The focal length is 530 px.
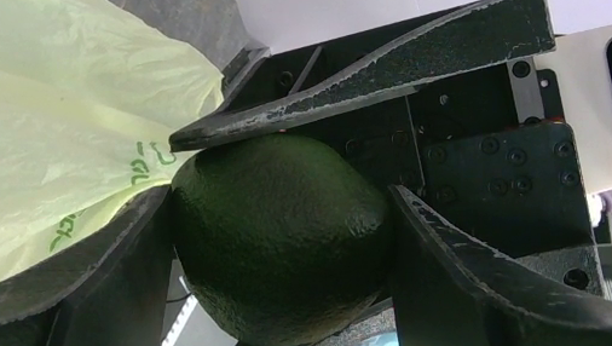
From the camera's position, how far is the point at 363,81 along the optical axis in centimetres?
15.4

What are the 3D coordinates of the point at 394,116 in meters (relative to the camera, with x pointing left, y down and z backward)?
(-0.032, -0.021, -0.192)

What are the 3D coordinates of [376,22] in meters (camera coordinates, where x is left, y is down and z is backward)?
(-0.094, -0.202, -0.691)

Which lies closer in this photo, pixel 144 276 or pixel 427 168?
pixel 144 276

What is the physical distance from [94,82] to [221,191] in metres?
0.178

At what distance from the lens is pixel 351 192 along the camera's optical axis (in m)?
0.128

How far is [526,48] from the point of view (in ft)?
0.537

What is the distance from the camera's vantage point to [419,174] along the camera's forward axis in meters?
0.192

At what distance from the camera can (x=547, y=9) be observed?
6.35 inches

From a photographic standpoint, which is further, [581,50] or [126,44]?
[126,44]

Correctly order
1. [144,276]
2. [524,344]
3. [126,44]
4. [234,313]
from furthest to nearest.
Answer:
1. [126,44]
2. [234,313]
3. [144,276]
4. [524,344]

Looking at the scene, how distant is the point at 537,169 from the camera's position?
0.598 feet

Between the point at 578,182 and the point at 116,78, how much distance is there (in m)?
0.227

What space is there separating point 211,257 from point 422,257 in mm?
50

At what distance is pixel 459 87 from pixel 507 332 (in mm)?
143

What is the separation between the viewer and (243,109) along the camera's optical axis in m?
0.151

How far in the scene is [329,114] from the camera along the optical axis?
151 mm

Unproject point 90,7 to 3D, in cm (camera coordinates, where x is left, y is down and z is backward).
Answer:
(11.6, -8.8, -27.0)

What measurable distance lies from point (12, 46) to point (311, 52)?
15.8 centimetres

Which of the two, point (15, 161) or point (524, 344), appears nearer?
point (524, 344)

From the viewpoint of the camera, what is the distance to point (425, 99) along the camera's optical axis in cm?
19.6

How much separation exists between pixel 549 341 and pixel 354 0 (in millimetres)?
674

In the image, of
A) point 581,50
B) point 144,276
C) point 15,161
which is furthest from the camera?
point 15,161
